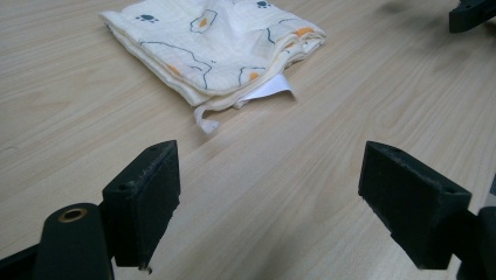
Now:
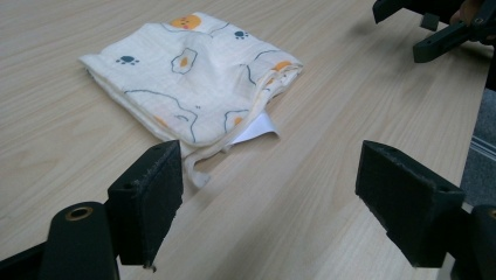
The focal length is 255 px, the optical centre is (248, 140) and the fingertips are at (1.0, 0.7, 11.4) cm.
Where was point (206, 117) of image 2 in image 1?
[221, 69]
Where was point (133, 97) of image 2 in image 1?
[149, 47]
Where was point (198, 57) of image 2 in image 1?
[217, 17]
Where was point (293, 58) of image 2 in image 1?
[316, 27]
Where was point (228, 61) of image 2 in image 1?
[248, 26]
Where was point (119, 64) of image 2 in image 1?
[139, 21]
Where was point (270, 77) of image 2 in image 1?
[291, 41]
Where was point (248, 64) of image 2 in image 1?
[268, 27]
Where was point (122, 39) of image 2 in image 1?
[144, 0]
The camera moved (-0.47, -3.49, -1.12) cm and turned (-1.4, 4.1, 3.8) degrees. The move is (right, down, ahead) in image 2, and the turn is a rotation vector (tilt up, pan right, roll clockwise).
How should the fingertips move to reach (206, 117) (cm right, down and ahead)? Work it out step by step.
In image 1: (221, 69)
Lens distortion: small
With the camera's turn undone = (221, 69) rotated by (1.4, -4.1, -3.8) degrees = (197, 64)
Parallax in y = 64 − 117 = -53 px
Pixels from centre = 64 − 140 = -76 px
Depth = (focal length × move down − pixels from centre × move ahead) ÷ parallax = (255 × (-3.49) − (-76) × (-1.12)) ÷ (-53) = (-889.95 − 85.12) ÷ (-53) = -975.07 ÷ (-53) = 18.4 cm
Right of the camera = (x − centre x) × depth ÷ focal length = (206 − 248) × 18.4 ÷ 255 = -3.0 cm
Down from the camera = (y − centre y) × depth ÷ focal length = (117 − 140) × 18.4 ÷ 255 = -1.7 cm
Offset = (right, down, depth) − fingertips = (-3.0, -1.7, 18.4) − (1.0, 0.7, 11.4) = (-4.0, -2.4, 7.0) cm
Between the fingers? no
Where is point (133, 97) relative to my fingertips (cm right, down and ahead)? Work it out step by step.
In image 1: (149, 47)
Lens distortion: small
With the camera's turn undone = (149, 47) rotated by (1.4, -4.1, -3.8) degrees = (120, 44)
Parallax in y = 44 − 97 = -53 px
Pixels from centre = 44 − 140 = -96 px
Depth = (focal length × move down − pixels from centre × move ahead) ÷ parallax = (255 × (-3.49) − (-96) × (-1.12)) ÷ (-53) = (-889.95 − 107.52) ÷ (-53) = -997.47 ÷ (-53) = 18.8 cm
Right of the camera = (x − centre x) × depth ÷ focal length = (133 − 248) × 18.8 ÷ 255 = -8.5 cm
Down from the camera = (y − centre y) × depth ÷ focal length = (97 − 140) × 18.8 ÷ 255 = -3.2 cm
Offset = (right, down, depth) − fingertips = (-8.5, -3.2, 18.8) − (1.0, 0.7, 11.4) = (-9.5, -3.9, 7.4) cm
Between the fingers? no
